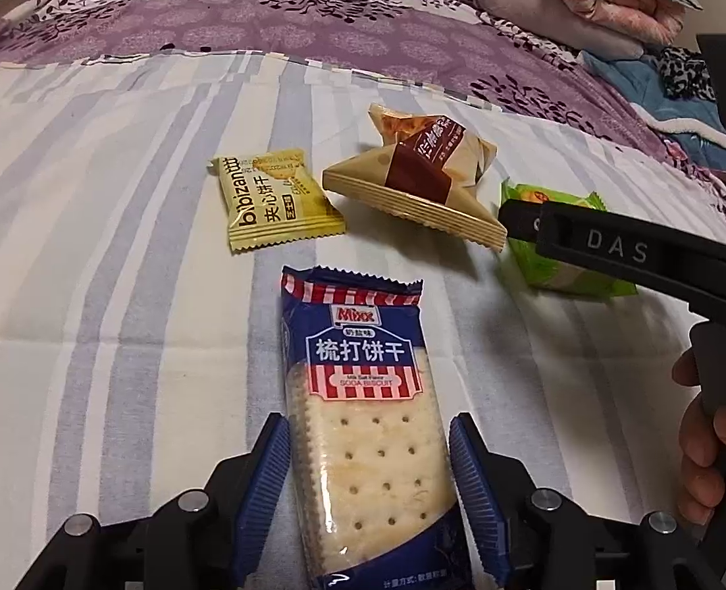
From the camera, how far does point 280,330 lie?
14.8 cm

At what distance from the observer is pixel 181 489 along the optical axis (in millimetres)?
105

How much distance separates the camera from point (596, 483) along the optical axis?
0.432ft

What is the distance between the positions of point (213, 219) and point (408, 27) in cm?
70.8

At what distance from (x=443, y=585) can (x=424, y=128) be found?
0.181 m

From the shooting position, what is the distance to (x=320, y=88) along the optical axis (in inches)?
12.28

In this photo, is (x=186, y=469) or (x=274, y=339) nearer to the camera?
(x=186, y=469)

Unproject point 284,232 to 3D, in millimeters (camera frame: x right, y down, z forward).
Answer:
(-35, -28, 176)

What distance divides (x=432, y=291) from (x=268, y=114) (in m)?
0.183

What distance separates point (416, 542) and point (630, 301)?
198 millimetres

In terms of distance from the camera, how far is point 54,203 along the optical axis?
0.168 meters

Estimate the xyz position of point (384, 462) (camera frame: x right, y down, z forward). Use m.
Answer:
(0.006, 0.046, 0.105)

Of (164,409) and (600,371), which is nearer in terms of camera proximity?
(164,409)

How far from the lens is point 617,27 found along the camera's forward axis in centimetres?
81.5

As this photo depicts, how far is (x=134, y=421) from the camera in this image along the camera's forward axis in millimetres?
114

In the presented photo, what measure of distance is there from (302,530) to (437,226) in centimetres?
12.9

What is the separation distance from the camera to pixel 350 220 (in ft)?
0.637

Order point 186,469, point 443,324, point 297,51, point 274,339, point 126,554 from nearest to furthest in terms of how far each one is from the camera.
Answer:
1. point 126,554
2. point 186,469
3. point 274,339
4. point 443,324
5. point 297,51

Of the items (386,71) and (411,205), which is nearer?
(411,205)

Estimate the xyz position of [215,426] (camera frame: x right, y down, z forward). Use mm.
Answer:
(-48, 42, 120)

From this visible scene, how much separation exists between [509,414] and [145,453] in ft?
0.432

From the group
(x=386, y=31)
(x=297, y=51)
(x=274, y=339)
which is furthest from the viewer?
(x=386, y=31)

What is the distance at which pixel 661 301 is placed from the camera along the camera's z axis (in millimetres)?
217
